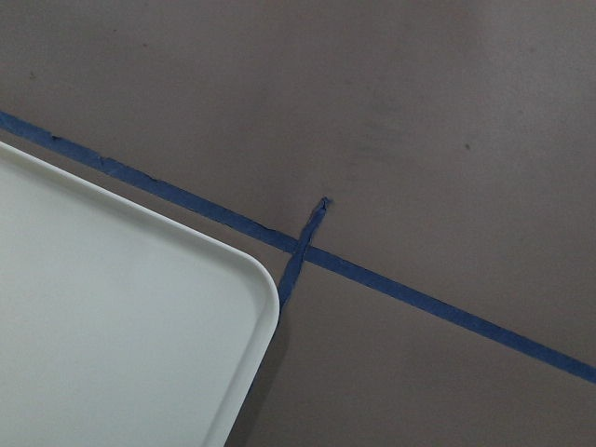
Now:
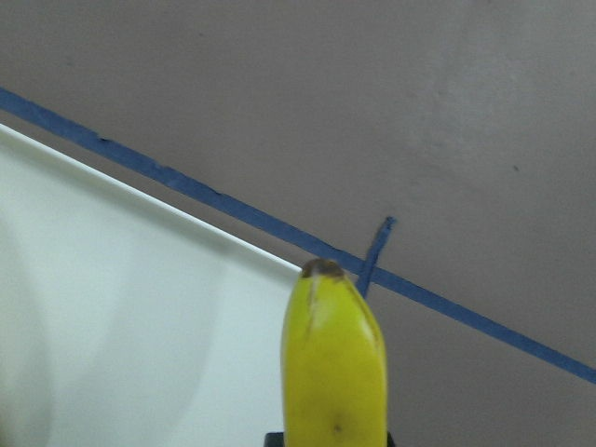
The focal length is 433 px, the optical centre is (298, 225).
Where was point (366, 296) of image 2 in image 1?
[301, 274]
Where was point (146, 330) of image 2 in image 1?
[84, 301]
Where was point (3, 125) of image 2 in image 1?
out of view
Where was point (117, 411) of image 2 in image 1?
[56, 374]
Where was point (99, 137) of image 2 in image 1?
[51, 135]
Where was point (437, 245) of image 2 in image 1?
[377, 224]
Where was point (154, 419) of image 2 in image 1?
[88, 383]
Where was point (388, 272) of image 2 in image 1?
[323, 251]
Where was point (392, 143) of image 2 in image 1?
[325, 129]
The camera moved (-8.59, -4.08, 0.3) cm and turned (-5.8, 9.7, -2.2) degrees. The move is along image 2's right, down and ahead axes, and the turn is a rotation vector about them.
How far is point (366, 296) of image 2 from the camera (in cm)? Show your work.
Match in image 1: (301, 274)
Lens distortion: small
With the camera's turn undone = (301, 274) rotated by (5.8, -9.7, 2.2) degrees = (226, 229)
Shift in x = 226 − 366 = -140 px
Pixels from centre = 226 − 298 = -72 px
Depth = (focal length × move right − pixels from centre × move ahead) / shift = (433 × (-8.59) − (-72) × 0.3) / (-140) = (-3719.47 − (-21.6)) / (-140) = -3697.87 / (-140) = 26.4 cm
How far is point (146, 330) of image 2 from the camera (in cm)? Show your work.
Match in image 1: (84, 301)
Lens distortion: small
With the camera's turn undone = (84, 301) rotated by (5.8, -9.7, 2.2) degrees = (-15, 252)
Shift in x = -15 − 146 = -161 px
Pixels from centre = -15 − 298 = -313 px
Depth = (focal length × move right − pixels from centre × move ahead) / shift = (433 × (-8.59) − (-313) × 0.3) / (-161) = (-3719.47 − (-93.9)) / (-161) = -3625.57 / (-161) = 22.5 cm
